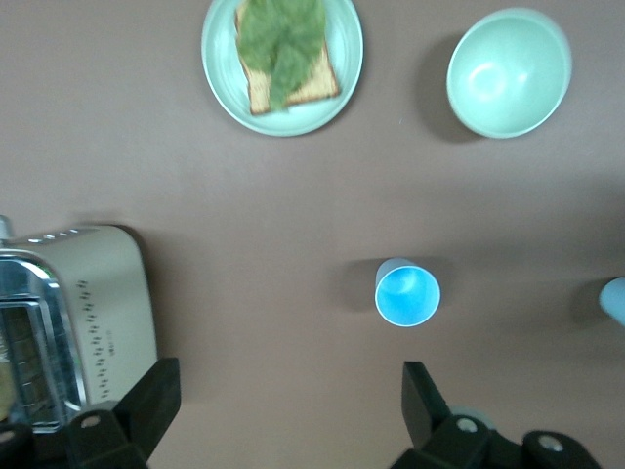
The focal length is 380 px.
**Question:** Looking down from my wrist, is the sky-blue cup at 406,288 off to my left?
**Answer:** nope

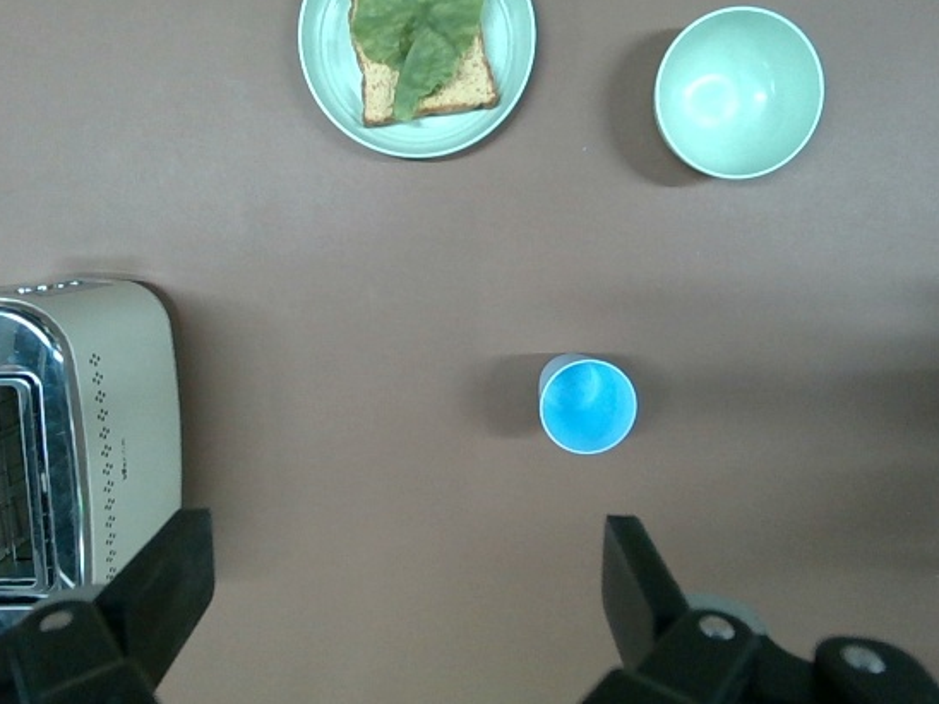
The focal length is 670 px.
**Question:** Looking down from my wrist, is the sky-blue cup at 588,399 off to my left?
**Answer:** nope

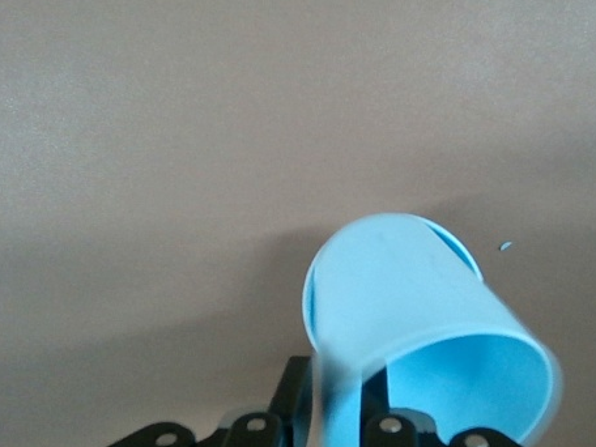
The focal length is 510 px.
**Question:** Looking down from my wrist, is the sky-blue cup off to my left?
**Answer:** nope

